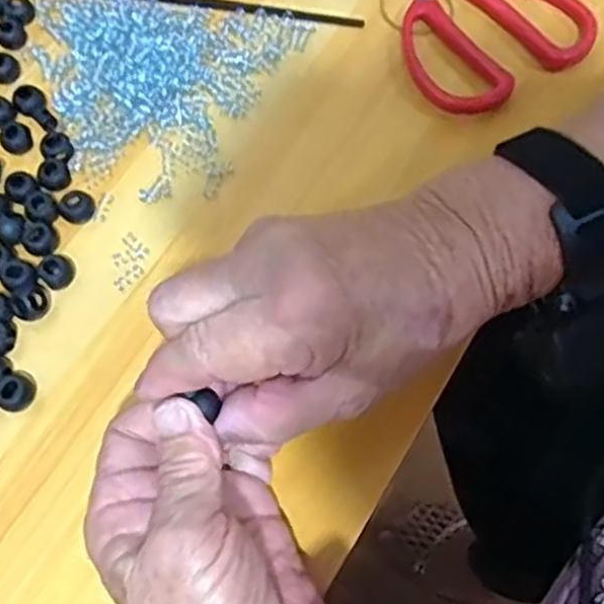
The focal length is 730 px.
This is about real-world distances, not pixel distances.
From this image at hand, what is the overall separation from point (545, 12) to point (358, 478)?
28.9 cm

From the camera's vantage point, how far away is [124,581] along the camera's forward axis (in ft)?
0.808

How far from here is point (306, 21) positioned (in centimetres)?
43.8

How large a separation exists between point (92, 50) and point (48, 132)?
0.058 m

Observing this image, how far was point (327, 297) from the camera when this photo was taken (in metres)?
0.236

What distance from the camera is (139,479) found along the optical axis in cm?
27.9

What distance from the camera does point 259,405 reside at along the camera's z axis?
27.3 centimetres

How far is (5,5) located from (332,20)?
0.200 meters

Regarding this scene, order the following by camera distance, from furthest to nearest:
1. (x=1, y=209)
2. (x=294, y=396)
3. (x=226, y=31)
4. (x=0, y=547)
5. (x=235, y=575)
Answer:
(x=226, y=31) > (x=1, y=209) > (x=0, y=547) > (x=294, y=396) > (x=235, y=575)

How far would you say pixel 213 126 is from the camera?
411mm

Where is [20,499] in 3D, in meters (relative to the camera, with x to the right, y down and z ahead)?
(-0.133, 0.093, 0.340)

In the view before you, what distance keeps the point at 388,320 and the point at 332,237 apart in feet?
0.113

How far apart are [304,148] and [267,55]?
2.59 inches

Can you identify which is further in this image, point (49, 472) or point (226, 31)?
point (226, 31)

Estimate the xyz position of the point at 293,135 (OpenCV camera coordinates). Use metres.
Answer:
(-0.005, -0.093, 0.411)

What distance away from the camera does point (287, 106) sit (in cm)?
41.9

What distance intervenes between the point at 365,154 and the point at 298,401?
7.22 inches

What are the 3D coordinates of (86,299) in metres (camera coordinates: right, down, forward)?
(-0.111, -0.001, 0.375)

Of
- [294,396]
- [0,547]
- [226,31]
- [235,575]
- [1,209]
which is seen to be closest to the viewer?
[235,575]

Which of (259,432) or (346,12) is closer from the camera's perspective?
(259,432)

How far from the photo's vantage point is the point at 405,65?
42.3cm

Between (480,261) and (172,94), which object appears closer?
(480,261)

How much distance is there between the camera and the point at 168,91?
41.5 centimetres
